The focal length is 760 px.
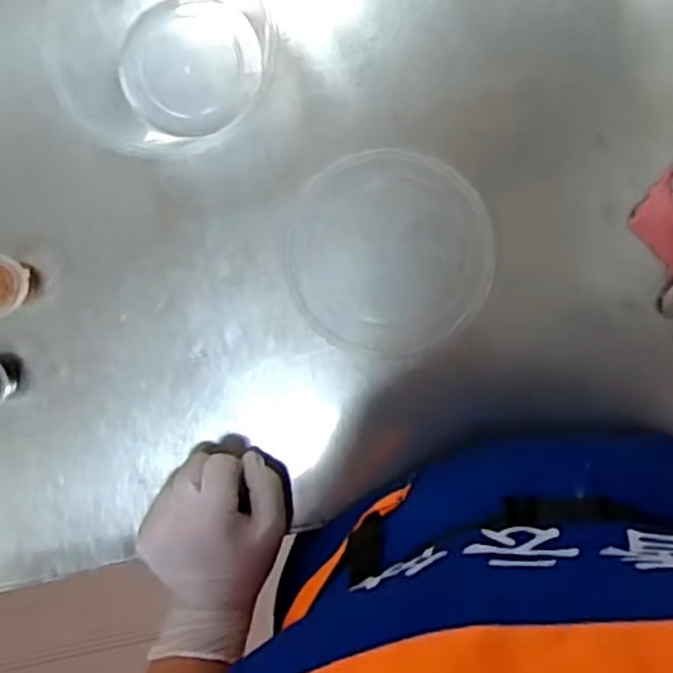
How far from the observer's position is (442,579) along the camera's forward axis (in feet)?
0.988

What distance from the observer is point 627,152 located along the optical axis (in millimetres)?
519

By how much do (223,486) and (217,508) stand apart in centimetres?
1.5

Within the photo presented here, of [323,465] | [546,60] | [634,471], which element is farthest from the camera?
[323,465]

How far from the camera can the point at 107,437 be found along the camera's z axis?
1.869 ft

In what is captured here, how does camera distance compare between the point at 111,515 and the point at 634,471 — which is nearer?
the point at 634,471

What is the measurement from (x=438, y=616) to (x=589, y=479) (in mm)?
173

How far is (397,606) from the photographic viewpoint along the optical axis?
296 mm

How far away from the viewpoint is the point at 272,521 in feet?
1.777

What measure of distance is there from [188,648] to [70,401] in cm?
18.7

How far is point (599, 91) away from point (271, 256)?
262mm

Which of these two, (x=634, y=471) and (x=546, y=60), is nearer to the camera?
(x=634, y=471)

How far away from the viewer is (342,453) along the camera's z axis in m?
0.567

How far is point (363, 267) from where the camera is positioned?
0.540 m

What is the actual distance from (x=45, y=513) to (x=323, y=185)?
1.036 feet

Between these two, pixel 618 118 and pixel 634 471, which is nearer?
pixel 634 471

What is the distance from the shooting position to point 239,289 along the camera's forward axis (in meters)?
0.552

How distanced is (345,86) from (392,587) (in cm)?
34.9

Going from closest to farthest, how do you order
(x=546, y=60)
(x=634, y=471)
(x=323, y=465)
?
(x=634, y=471)
(x=546, y=60)
(x=323, y=465)

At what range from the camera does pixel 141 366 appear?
0.566 metres

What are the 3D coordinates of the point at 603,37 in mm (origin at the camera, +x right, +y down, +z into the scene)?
(191, -213, 515)

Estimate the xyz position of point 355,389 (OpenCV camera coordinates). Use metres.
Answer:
(0.014, 0.038, 0.559)

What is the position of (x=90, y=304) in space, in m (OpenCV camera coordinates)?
(-0.177, -0.025, 0.569)
